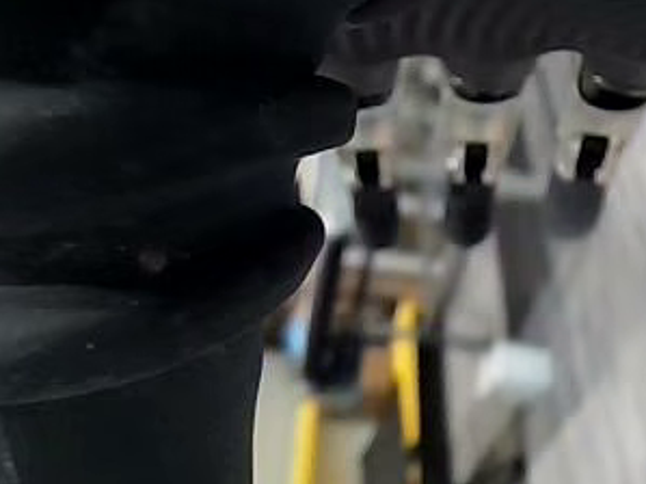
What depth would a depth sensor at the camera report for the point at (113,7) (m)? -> 0.05
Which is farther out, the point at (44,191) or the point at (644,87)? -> point at (644,87)
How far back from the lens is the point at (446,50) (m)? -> 0.10
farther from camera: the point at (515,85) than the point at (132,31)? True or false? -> true
